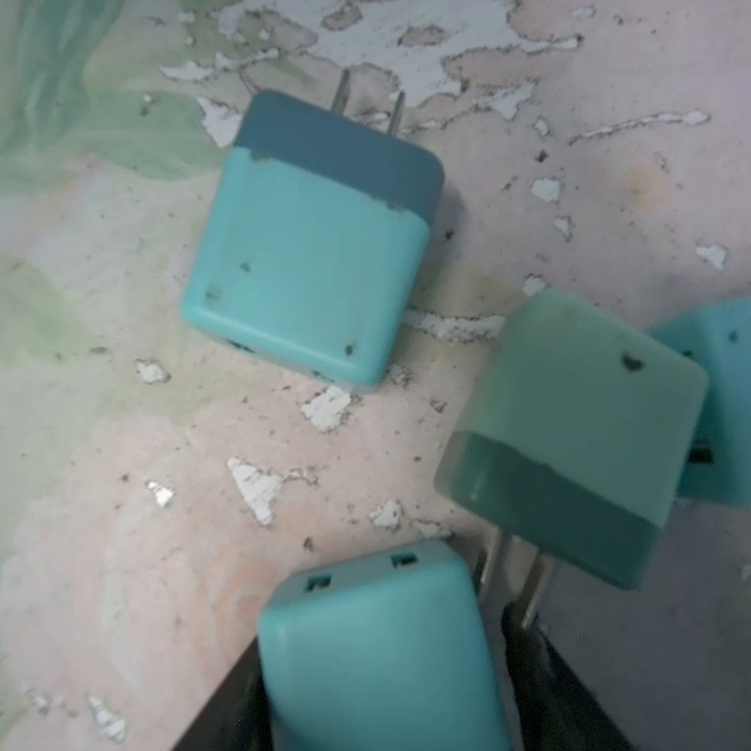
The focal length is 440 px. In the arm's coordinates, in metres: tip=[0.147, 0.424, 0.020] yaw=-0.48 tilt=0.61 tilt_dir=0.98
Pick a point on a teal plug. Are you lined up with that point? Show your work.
Teal plug: pixel (384, 689)
Going straight down, the gripper lands at: (389, 647)
Offset right in the image ≈ -0.002 m
Offset up in the image ≈ 0.000 m
Image right, in the arm's axes = (cos(yaw), sin(yaw)) = (cos(-0.48), sin(-0.48)) = (0.887, -0.462)
Image up, in the arm's axes = (-sin(yaw), cos(yaw)) = (0.462, 0.887)
Move = offset right × image right + offset up × image up = -0.002 × (0.887, -0.462) + 0.000 × (0.462, 0.887) = (-0.002, 0.001) m
New position = tip + move = (0.147, 0.424) + (-0.002, 0.001) = (0.145, 0.425) m
Length of the move = √((-0.002)² + 0.001²) = 0.002 m
Lined up (within 0.02 m)? 0.002 < 0.02, so yes
